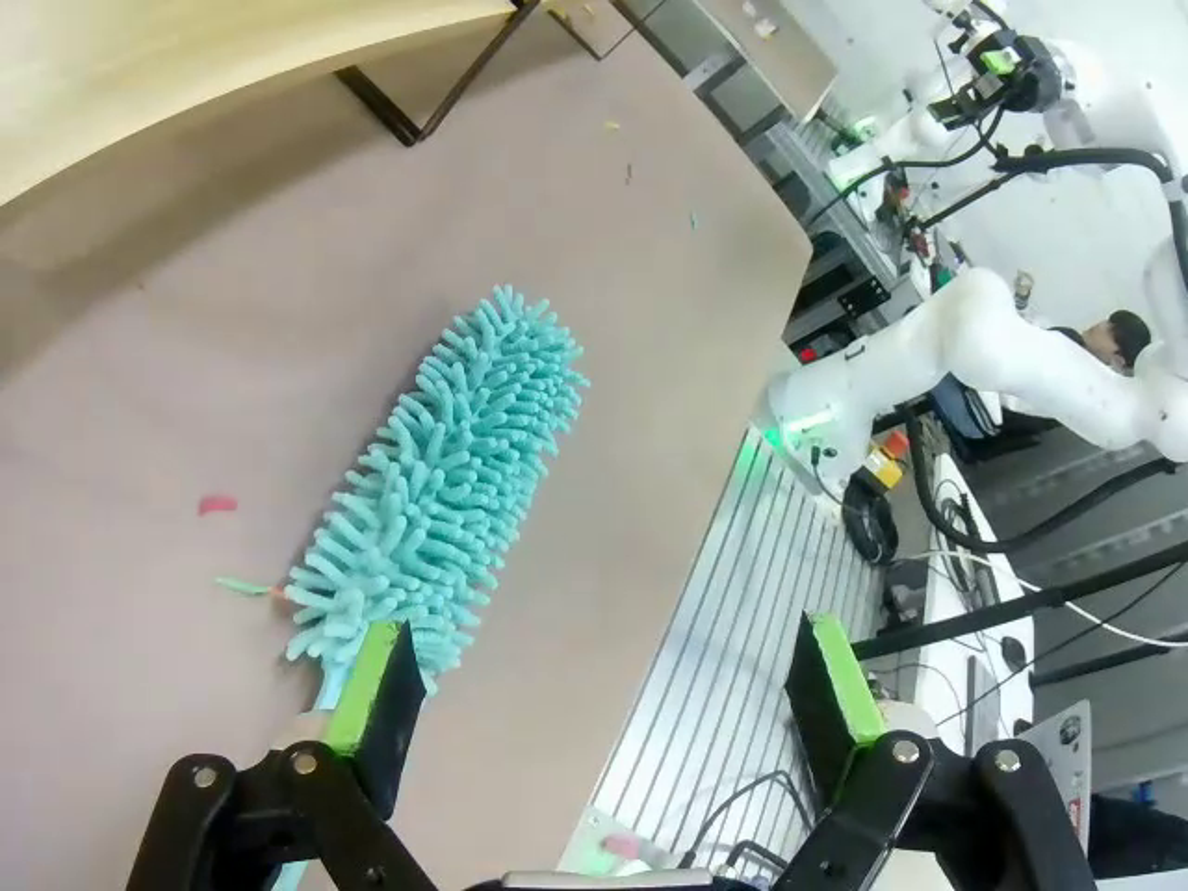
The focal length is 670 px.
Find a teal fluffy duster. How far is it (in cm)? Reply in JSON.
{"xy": [411, 546], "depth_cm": 37.3}
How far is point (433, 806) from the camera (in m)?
0.346
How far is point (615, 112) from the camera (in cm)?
75.9
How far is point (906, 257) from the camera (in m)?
1.928
